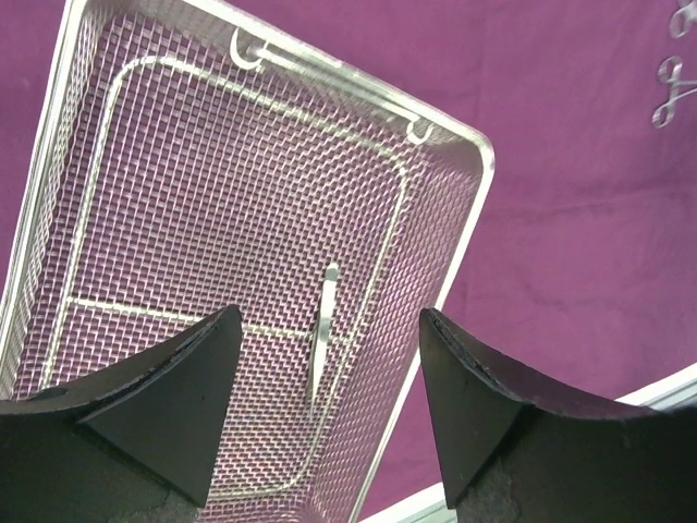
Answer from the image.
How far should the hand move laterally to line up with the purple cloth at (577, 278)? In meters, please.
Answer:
right: 0.264
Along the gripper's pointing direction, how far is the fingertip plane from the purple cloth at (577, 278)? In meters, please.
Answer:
0.218
